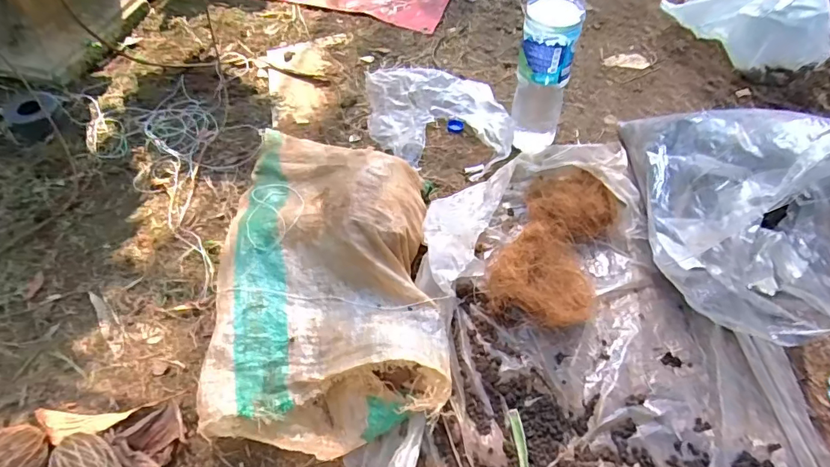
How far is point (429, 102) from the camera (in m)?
0.776
